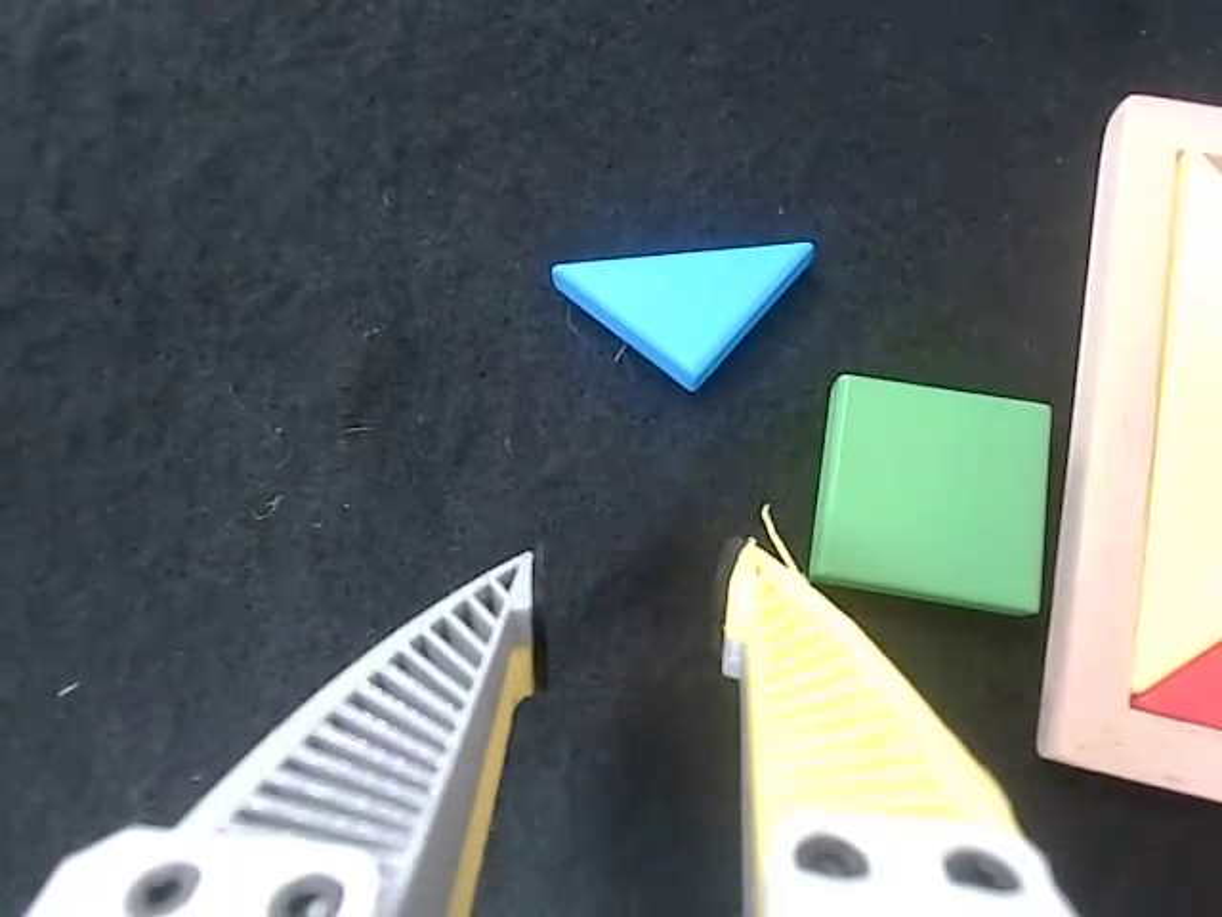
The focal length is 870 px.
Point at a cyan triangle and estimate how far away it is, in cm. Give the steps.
Location: (688, 302)
Opposite edges: (681, 253), (694, 390)
Size in pixels = √((694 - 681)² + (390 - 253)²) = 138 px
Actual size ≈ 2.6 cm
Distance = focal length · actual size / size in pixels = 870 · 2.6 / 138 = 16.4 cm
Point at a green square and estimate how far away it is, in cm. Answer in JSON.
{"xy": [938, 495], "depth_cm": 14.1}
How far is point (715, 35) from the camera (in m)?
0.178
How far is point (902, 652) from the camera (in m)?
0.146
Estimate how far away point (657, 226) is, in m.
0.168
